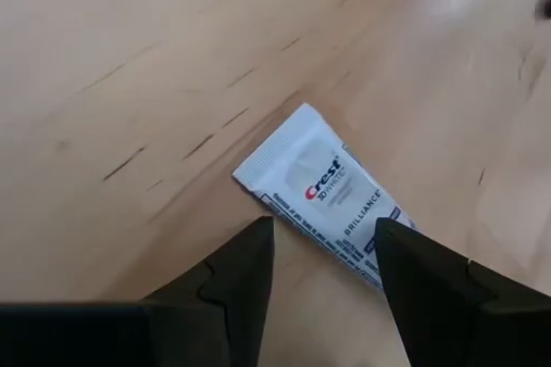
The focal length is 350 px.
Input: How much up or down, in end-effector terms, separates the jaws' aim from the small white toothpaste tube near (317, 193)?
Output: 0.012 metres up
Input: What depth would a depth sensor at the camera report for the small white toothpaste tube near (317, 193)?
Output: roughly 0.110 metres
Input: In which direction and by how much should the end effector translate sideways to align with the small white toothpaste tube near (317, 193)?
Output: 0.003 metres left
